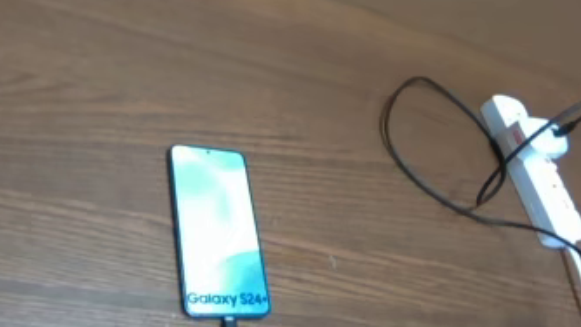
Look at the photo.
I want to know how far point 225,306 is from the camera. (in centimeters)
44.1
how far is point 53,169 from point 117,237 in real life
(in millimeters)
77
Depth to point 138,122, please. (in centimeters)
50.3
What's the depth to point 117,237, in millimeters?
433
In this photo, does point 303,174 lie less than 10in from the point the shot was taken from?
no
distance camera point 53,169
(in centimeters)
43.4
